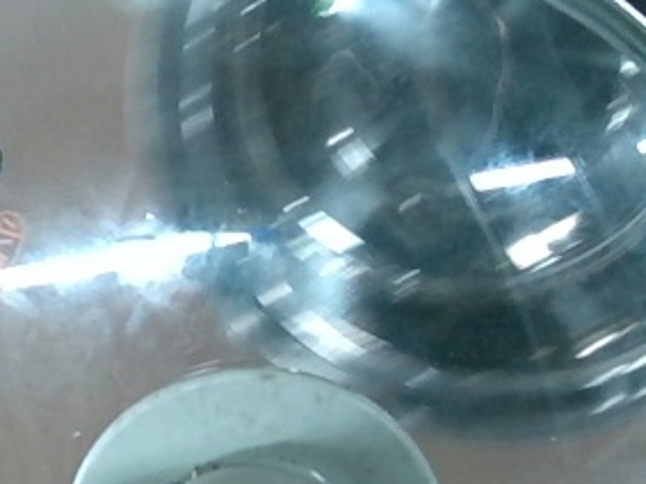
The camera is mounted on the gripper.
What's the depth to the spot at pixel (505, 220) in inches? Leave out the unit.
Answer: 9.4
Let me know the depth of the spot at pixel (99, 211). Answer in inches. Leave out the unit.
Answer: 8.9
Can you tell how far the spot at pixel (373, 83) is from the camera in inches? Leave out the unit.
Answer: 9.3
